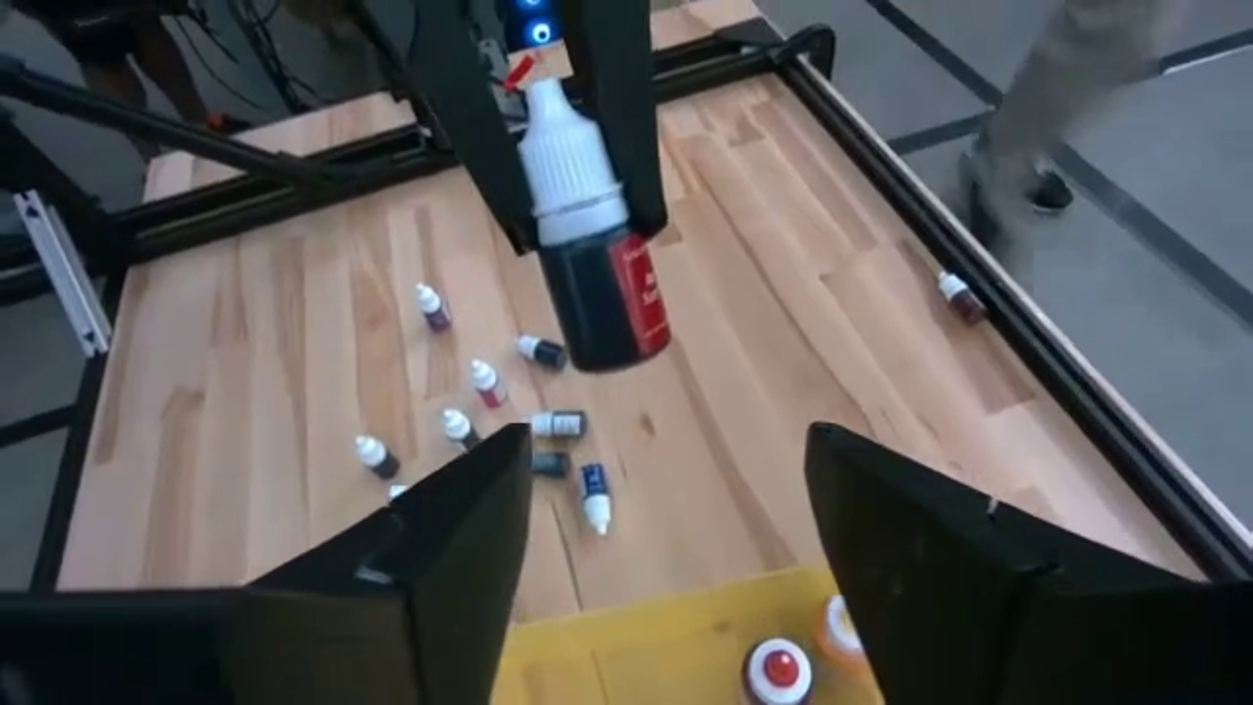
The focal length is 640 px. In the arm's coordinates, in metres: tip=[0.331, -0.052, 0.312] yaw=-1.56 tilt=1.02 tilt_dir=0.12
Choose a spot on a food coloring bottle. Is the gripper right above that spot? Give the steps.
Food coloring bottle: pixel (600, 290)
Going straight down, the gripper lands: below the image
Gap right in the image ≈ -0.011 m
Gap up in the image ≈ 0.019 m
Image right, in the arm's axes = (cos(yaw), sin(yaw)) = (cos(-1.56), sin(-1.56)) = (0.011, -1.000)
Image up, in the arm's axes = (-sin(yaw), cos(yaw)) = (1.000, 0.011)
Move = gap right * image right + gap up * image up = -0.011 * (0.011, -1.000) + 0.019 * (1.000, 0.011) = (0.019, 0.011) m
New position = tip + move = (0.331, -0.052) + (0.019, 0.011) = (0.350, -0.041) m
Distance to move = sqrt(0.019^2 + 0.011^2) = 0.022 m
Lined up (within 0.02 m)? 0.022 >= 0.02, so no
